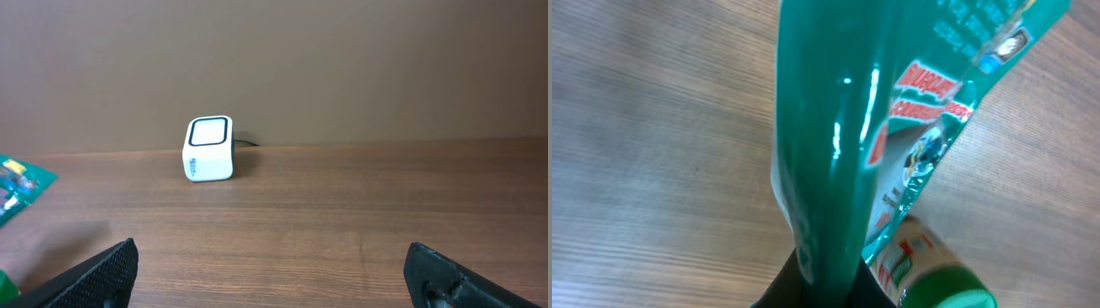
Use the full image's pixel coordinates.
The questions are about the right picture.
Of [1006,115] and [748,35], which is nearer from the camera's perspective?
[748,35]

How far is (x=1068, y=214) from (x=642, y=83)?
1.378ft

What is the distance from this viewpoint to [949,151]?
0.775 ft

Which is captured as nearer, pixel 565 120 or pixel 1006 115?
pixel 565 120

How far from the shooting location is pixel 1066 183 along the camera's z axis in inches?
11.37

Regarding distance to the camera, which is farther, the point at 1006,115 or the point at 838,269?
the point at 1006,115

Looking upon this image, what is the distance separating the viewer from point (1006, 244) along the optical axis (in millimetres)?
301

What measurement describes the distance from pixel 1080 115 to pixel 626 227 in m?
0.395

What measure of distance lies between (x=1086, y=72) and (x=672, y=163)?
34.4 cm

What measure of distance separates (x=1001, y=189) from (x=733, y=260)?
0.839 feet

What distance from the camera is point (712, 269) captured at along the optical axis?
0.733 ft

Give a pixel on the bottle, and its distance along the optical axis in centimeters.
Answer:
(928, 278), 19.2 centimeters

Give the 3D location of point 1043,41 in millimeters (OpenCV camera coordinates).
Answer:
(172, -91, 219)

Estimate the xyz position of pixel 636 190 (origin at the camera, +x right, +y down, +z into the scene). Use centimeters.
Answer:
(-12.9, 2.4, 18.7)

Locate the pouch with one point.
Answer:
(835, 146)

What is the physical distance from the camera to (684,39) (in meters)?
0.162

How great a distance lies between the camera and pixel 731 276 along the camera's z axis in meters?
0.230

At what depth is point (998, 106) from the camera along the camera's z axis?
0.759 feet

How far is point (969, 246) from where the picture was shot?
0.942 feet
